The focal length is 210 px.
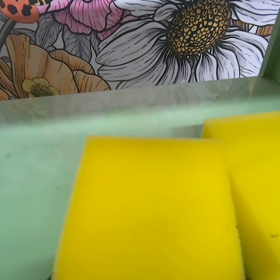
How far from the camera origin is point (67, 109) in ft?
0.65

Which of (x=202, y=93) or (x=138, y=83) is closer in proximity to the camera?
(x=202, y=93)

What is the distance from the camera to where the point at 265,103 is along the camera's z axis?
197 mm

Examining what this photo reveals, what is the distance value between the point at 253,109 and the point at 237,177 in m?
0.12

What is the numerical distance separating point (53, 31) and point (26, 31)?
0.131 ft

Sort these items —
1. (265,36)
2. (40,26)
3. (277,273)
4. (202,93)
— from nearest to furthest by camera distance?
(277,273) < (202,93) < (40,26) < (265,36)

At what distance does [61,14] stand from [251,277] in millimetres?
367

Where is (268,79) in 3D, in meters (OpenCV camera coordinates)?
(0.136, -0.059, 0.225)

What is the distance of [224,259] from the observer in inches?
2.80

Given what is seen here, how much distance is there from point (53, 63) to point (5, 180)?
26.7 cm

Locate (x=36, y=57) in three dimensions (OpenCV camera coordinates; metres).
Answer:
(-0.167, -0.124, 0.363)

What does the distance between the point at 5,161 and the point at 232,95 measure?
7.92 inches

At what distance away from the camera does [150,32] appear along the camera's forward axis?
352mm

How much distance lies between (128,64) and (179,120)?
229 mm

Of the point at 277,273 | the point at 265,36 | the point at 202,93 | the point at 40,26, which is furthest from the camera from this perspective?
the point at 265,36

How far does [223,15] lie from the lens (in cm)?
34.5

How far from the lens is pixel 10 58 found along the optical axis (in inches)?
14.21

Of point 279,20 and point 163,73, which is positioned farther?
point 163,73

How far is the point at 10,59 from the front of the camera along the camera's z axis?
1.188 ft

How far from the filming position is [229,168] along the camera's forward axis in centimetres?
10.4

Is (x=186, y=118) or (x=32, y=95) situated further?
(x=32, y=95)

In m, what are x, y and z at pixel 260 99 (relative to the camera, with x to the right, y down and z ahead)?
(0.114, -0.036, 0.201)

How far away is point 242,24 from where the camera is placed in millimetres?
356
